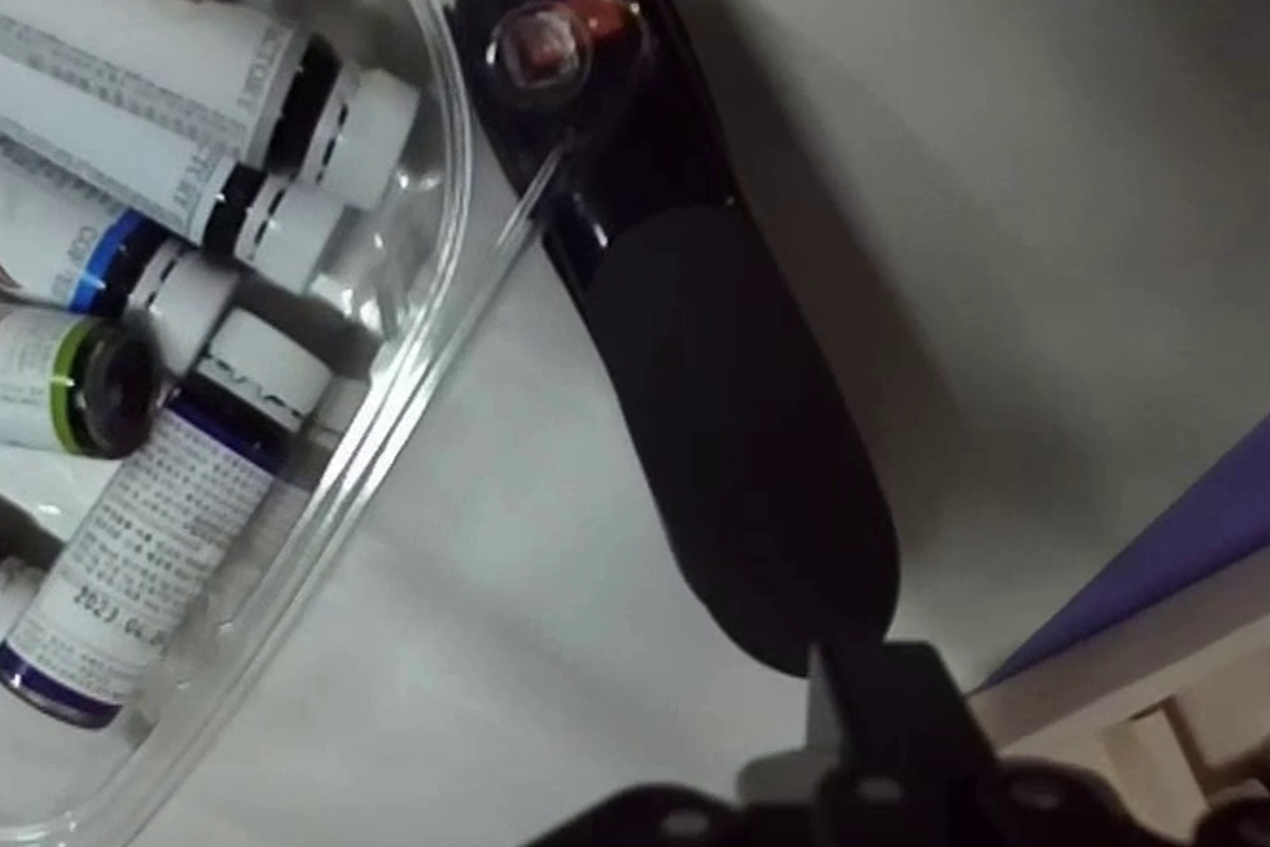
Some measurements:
Input: How wide is the vial @ column 140, row 560, so I know how far to open the claw? Measure in metres. Answer in a sentence.
Output: The physical width of the vial @ column 140, row 560 comes out to 0.023 m.
Input: how far away is the vial @ column 140, row 560 from the camera in this shot
Measure in metres. Answer in a sentence.
Output: The depth at the vial @ column 140, row 560 is 0.249 m.
Input: Sanity check: how long is the vial @ column 140, row 560 really? Measure in metres. Answer in a sentence.
Output: The object referred to as the vial @ column 140, row 560 is roughly 0.079 m long.
